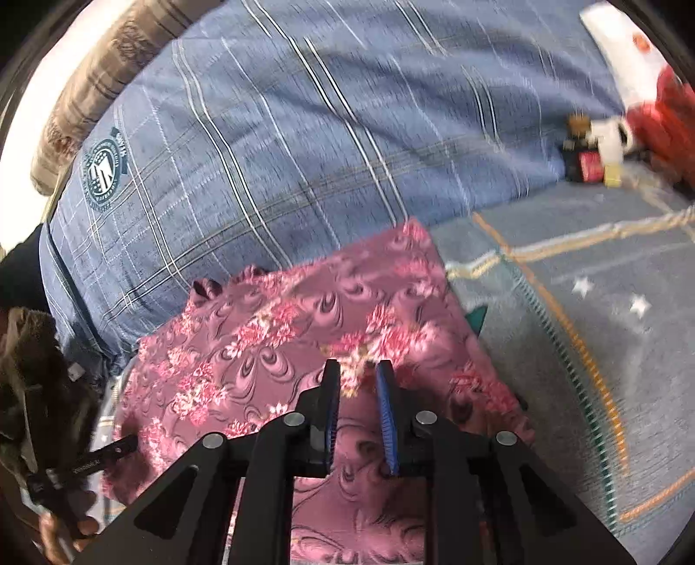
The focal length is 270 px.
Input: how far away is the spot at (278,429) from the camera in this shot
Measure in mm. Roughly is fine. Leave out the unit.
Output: 74
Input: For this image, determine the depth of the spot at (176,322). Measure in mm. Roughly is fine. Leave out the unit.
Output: 287
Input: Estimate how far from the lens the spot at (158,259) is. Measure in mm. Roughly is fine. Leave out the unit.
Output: 309
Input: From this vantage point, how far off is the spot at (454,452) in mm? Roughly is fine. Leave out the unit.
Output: 62
